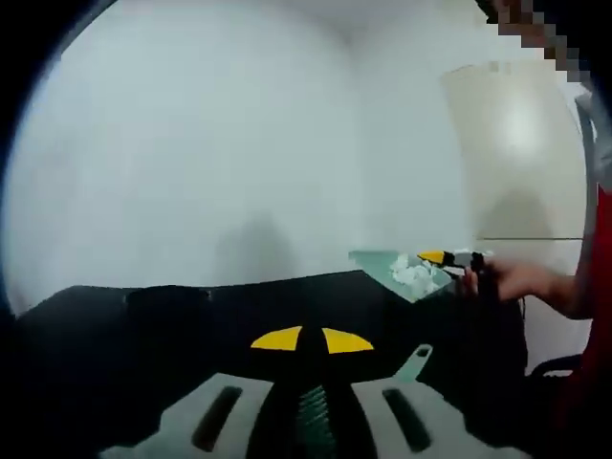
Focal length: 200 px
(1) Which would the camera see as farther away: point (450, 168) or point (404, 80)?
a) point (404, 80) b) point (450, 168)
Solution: a) point (404, 80)
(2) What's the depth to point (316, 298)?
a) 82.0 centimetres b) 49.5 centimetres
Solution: b) 49.5 centimetres
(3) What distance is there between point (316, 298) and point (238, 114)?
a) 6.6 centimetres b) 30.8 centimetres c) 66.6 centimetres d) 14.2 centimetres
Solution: c) 66.6 centimetres
